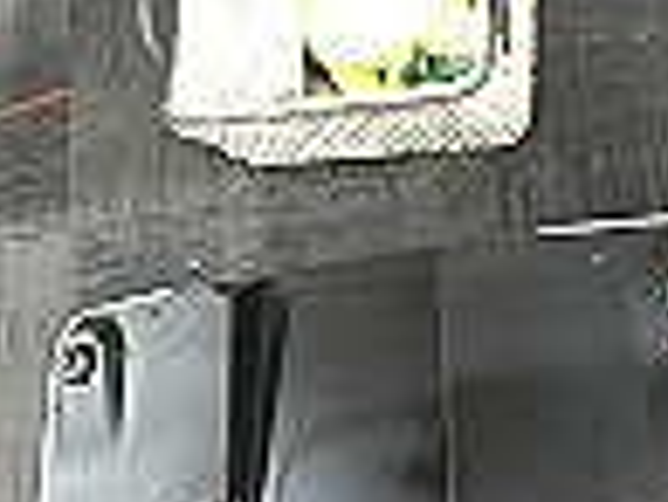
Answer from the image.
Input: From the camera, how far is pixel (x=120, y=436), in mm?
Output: 547
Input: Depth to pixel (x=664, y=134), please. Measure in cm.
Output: 62.2
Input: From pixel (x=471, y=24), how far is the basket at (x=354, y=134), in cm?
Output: 16.7
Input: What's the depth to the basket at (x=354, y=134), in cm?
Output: 67.6
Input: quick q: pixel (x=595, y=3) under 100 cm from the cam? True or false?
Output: true
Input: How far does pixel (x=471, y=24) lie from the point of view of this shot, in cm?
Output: 62.2
